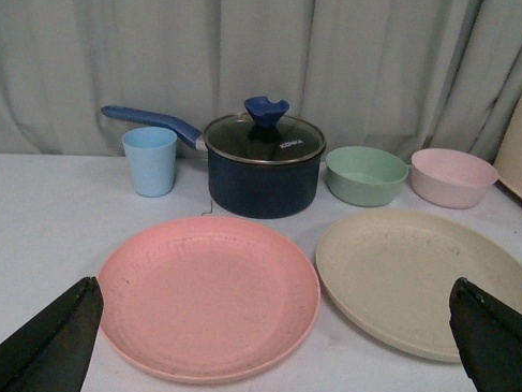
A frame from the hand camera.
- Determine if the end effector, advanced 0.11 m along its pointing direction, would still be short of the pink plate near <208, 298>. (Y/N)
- Y
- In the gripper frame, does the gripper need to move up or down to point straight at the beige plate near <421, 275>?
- down
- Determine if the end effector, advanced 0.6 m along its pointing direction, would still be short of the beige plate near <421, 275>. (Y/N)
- N
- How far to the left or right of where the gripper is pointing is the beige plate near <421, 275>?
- 0.210 m right
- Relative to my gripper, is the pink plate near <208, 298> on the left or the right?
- left
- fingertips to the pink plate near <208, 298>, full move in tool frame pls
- 0.029 m left, then 0.254 m down, then 0.258 m forward
